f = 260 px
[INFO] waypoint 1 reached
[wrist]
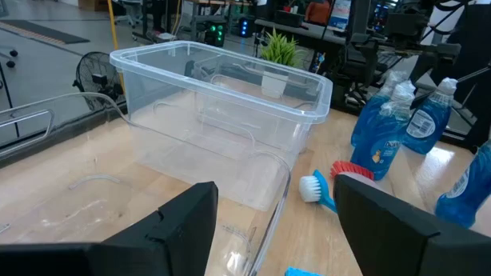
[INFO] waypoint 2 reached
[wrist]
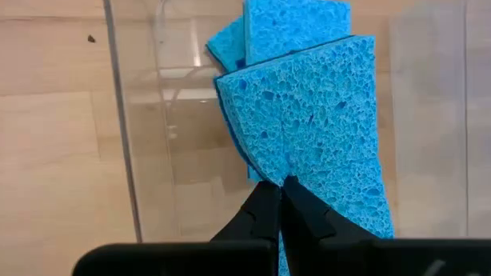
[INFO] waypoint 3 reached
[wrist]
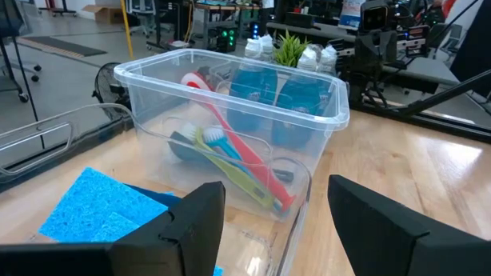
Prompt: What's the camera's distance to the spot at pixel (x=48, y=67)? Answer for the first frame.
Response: 287.6cm

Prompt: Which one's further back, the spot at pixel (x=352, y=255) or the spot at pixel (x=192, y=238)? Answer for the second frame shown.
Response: the spot at pixel (x=192, y=238)

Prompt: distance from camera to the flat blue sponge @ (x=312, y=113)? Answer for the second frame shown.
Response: 10.3cm

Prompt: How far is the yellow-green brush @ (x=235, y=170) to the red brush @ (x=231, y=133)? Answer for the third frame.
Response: 4.9cm

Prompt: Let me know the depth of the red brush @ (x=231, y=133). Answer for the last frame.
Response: 28.3cm

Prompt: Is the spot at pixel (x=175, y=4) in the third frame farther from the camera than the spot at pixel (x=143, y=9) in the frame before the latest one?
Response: yes

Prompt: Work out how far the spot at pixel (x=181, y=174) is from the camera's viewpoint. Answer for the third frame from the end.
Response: 35.8cm

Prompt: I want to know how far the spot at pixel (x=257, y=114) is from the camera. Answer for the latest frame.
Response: 25.2cm

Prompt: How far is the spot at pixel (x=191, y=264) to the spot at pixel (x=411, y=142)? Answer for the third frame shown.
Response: 62.2cm

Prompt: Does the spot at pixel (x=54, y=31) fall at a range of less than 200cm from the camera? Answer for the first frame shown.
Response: no

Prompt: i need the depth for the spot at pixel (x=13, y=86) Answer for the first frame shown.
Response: 233.6cm

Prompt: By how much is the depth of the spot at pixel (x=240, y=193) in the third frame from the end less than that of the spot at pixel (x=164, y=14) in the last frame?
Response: 401.2cm

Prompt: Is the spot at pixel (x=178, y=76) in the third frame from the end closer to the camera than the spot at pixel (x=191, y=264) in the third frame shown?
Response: no

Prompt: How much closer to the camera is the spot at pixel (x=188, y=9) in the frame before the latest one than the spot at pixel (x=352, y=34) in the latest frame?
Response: 98.0cm

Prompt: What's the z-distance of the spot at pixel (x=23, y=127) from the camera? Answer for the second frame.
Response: 16.7cm

